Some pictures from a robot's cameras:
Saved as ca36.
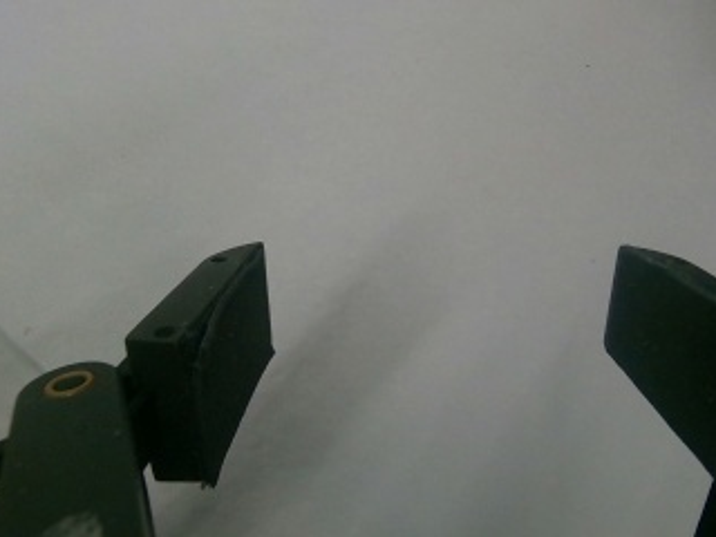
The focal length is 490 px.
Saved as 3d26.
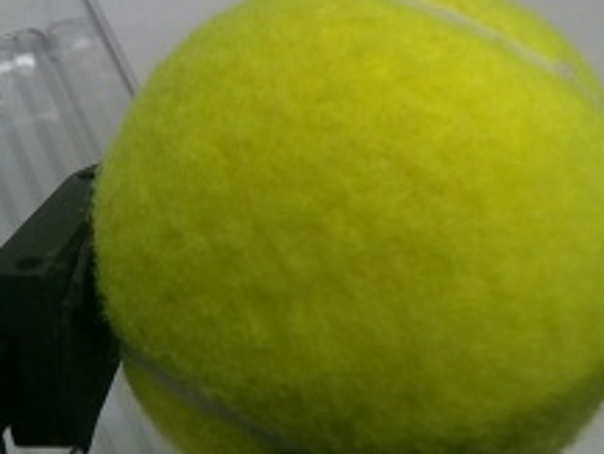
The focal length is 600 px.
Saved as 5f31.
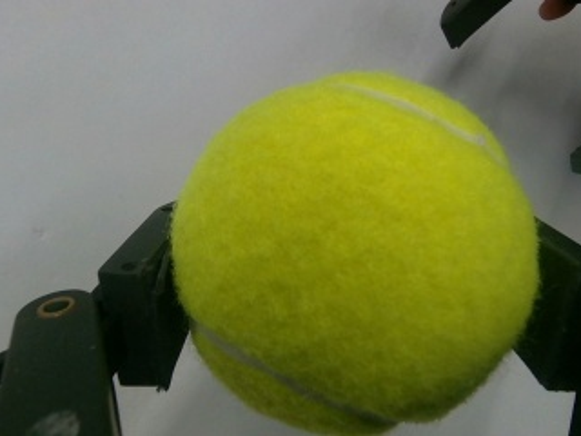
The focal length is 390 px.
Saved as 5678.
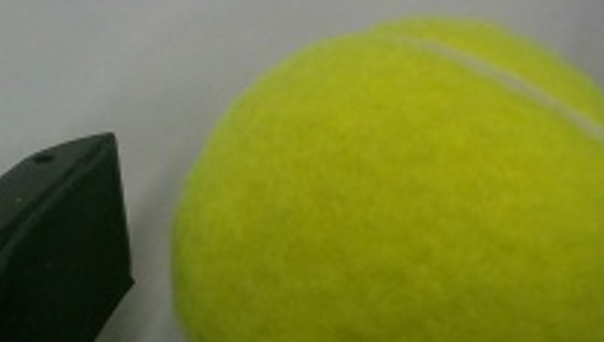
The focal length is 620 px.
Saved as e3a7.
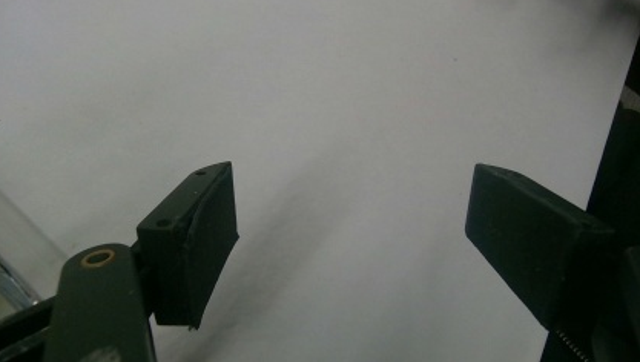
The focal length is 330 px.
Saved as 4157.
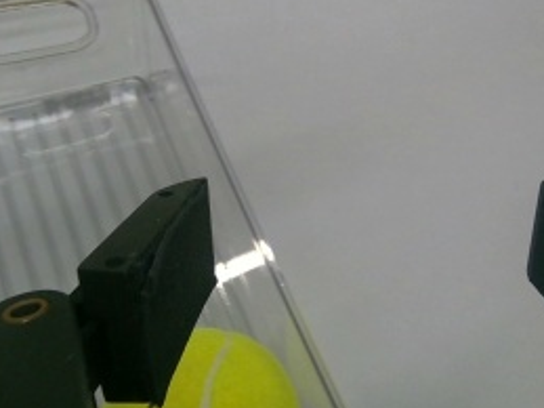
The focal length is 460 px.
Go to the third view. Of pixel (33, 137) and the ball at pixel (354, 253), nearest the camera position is the ball at pixel (354, 253).
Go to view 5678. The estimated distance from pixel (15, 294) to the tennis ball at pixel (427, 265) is 45 mm.
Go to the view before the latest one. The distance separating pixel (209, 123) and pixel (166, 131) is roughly 20 mm.
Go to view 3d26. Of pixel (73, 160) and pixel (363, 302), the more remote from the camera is pixel (73, 160).
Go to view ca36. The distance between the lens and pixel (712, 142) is 206 mm.
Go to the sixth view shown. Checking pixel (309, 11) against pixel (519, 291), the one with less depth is pixel (519, 291).
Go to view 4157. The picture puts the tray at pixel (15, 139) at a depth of 232 mm.
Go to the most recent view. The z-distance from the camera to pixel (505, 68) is 303 mm.
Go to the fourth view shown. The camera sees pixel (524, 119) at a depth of 61 mm.
